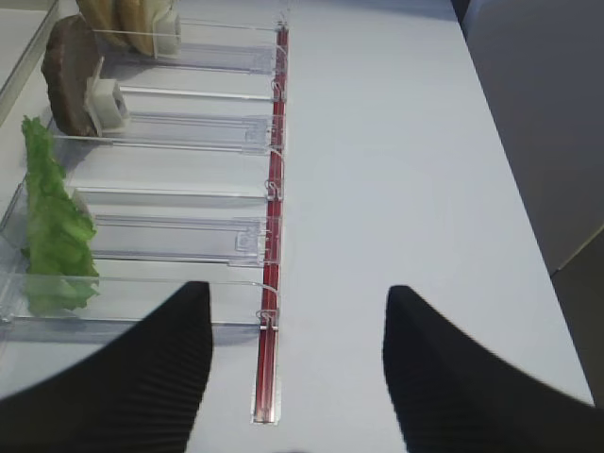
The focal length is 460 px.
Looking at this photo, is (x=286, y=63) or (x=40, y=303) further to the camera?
(x=286, y=63)

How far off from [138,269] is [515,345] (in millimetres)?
257

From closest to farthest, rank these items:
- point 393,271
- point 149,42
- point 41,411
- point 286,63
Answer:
point 41,411 < point 393,271 < point 149,42 < point 286,63

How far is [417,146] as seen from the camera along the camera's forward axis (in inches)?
16.03

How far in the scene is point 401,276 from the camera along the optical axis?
12.90 inches

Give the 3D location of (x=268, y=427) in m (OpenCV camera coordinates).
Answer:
(-0.020, 0.122, 0.263)

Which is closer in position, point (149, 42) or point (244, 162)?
point (244, 162)

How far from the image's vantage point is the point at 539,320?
31.6 centimetres

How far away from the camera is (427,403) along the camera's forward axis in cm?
8.9

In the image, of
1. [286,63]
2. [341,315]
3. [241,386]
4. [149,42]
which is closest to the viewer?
[241,386]

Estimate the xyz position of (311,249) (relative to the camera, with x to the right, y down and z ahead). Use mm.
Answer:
(5, 27, 336)

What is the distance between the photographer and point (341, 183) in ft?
1.232

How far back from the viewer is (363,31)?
0.508 m

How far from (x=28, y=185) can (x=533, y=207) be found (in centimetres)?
78.4

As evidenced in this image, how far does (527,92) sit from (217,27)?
1.339 ft

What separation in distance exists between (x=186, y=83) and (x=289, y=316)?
0.252m

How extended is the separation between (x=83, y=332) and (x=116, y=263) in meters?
0.050

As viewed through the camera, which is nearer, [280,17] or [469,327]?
[469,327]

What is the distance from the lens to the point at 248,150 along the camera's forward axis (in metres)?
0.390

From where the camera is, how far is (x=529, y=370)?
0.967 feet

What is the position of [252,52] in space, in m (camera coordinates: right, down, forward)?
(-0.053, -0.163, 0.471)

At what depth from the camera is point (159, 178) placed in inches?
14.35

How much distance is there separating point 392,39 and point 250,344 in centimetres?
36.8
